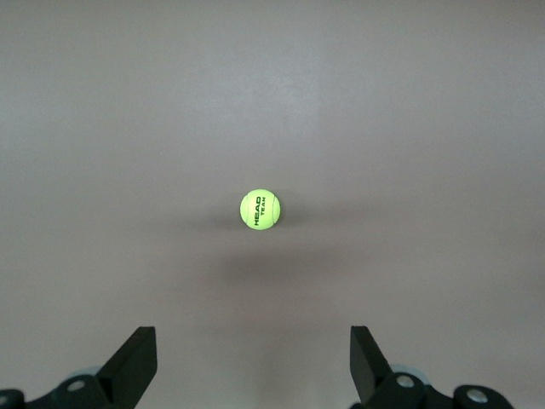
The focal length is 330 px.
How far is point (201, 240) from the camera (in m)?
0.592
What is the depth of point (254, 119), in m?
0.553
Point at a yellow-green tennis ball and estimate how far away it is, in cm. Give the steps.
Pixel: (260, 206)
Edge pixels: (260, 189), (260, 229)
Apparent size = 229 - 189 = 40 px
True size ~ 6.4 cm
Distance from the camera = focal length * true size / apparent size = 330 * 6.4 / 40 = 52.8 cm
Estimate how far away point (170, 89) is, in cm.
54.4
